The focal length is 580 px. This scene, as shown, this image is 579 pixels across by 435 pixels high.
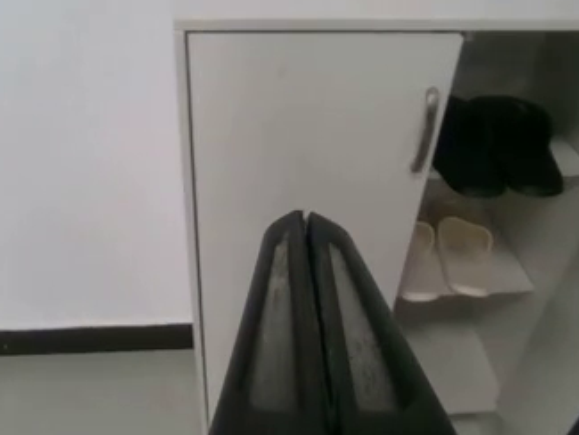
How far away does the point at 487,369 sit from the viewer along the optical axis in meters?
0.91

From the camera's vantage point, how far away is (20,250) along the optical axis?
0.88 meters

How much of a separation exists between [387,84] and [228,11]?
0.466 feet

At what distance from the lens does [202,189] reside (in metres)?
0.54

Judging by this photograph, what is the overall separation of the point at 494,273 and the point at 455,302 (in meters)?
0.22

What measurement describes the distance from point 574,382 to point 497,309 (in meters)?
0.18

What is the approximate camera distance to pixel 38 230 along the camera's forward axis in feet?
2.82

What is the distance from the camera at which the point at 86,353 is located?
40.46 inches

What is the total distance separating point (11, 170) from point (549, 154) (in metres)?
0.68

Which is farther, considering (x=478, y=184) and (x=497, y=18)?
(x=478, y=184)

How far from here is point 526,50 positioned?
785mm

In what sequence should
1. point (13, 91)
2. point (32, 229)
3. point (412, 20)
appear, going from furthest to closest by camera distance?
point (32, 229) → point (13, 91) → point (412, 20)

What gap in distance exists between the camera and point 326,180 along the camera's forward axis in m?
0.55

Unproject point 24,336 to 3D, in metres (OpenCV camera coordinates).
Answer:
(-0.461, 0.206, 0.986)

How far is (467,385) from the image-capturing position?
0.89 m

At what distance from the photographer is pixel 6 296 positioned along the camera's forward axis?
93.6 cm

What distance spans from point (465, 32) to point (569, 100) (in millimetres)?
286

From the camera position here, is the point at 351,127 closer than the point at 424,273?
Yes

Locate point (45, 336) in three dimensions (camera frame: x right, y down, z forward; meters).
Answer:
(-0.426, 0.207, 0.992)

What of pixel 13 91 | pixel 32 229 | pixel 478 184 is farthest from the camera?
pixel 32 229

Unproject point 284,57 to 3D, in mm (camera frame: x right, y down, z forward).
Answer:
(-5, -124, 470)

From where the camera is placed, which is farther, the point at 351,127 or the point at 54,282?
the point at 54,282

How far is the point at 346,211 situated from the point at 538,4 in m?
0.24
